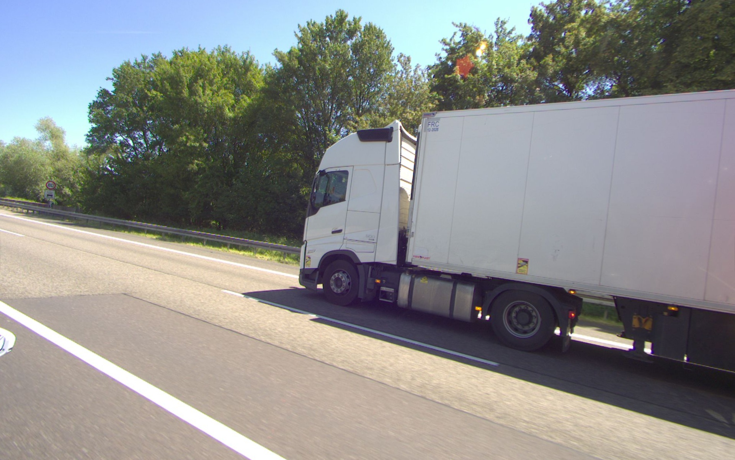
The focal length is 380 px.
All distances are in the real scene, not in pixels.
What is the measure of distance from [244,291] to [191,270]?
347 cm

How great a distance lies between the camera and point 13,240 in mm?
13001

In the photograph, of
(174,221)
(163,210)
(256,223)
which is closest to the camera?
(256,223)

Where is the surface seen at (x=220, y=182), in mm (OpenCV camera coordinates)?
(-10541, -3928, 26782)

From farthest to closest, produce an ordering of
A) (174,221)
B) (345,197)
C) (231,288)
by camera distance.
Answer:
(174,221)
(231,288)
(345,197)

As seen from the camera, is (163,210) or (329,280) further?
(163,210)

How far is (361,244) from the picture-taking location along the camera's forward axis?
8.02 metres

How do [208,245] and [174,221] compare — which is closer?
[208,245]

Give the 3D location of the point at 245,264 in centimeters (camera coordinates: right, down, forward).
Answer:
(-471, 89, 1445)

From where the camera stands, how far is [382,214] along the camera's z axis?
25.6 feet

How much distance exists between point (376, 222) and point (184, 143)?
22802mm

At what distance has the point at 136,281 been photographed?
8.26 meters

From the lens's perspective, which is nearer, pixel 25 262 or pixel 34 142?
pixel 25 262

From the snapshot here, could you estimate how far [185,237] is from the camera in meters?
24.2

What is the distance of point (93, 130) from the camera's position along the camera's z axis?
32650mm

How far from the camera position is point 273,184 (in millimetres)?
25553

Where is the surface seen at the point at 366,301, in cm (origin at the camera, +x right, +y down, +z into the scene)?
(-5, 126, 802)

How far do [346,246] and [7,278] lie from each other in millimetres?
6324

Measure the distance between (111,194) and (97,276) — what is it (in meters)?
32.2

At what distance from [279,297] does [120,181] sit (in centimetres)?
3439

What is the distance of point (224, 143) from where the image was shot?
2804 centimetres

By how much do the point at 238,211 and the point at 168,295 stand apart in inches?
851

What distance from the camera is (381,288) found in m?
7.79
